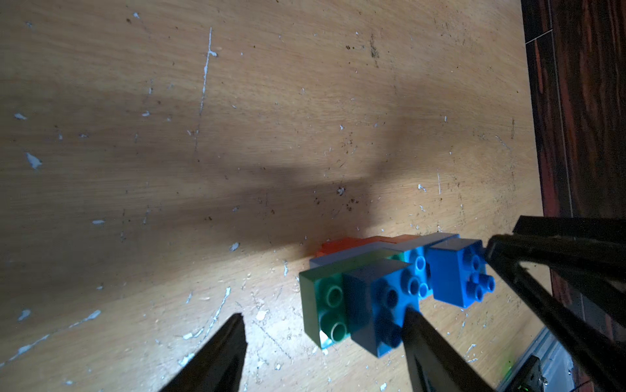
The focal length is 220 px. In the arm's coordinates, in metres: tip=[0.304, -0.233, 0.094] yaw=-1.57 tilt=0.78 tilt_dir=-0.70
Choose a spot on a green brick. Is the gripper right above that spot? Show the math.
Green brick: pixel (324, 316)
Spot straight below the gripper: (316, 320)
Gap right in the picture ≈ 0.005 m
Gap up in the picture ≈ 0.001 m
Picture right, in the arm's axes = (cos(yaw), sin(yaw)) = (cos(-1.57), sin(-1.57)) = (0.001, -1.000)
Picture up, in the arm's axes = (-sin(yaw), cos(yaw)) = (1.000, 0.001)
Move = gap right * picture right + gap up * picture up = 0.005 * (0.001, -1.000) + 0.001 * (1.000, 0.001) = (0.001, -0.005) m
New position = tip + move = (0.304, -0.233) + (0.001, -0.005) = (0.305, -0.238) m
Length of the move = sqrt(0.001^2 + (-0.005)^2) = 0.005 m
Lined up (within 0.02 m)? 0.005 < 0.02, so yes
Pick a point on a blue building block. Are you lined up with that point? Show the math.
Blue building block: pixel (461, 282)
Spot straight below the gripper: (316, 320)
Gap right in the picture ≈ 0.084 m
Gap up in the picture ≈ 0.009 m
Picture right, in the arm's axes = (cos(yaw), sin(yaw)) = (cos(-1.57), sin(-1.57)) = (0.001, -1.000)
Picture up, in the arm's axes = (-sin(yaw), cos(yaw)) = (1.000, 0.001)
Move = gap right * picture right + gap up * picture up = 0.084 * (0.001, -1.000) + 0.009 * (1.000, 0.001) = (0.009, -0.084) m
New position = tip + move = (0.304, -0.233) + (0.009, -0.084) = (0.313, -0.317) m
Length of the move = sqrt(0.009^2 + (-0.084)^2) = 0.084 m
Lined up (within 0.02 m)? 0.084 >= 0.02, so no
